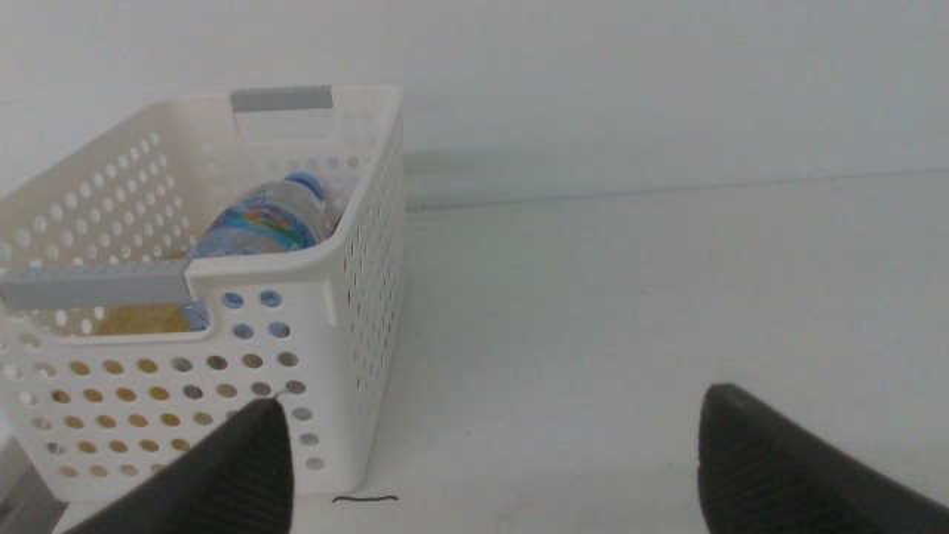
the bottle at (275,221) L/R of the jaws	Left
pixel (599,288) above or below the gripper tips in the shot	Above
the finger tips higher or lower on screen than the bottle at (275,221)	Lower
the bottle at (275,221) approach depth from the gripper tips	0.254 meters
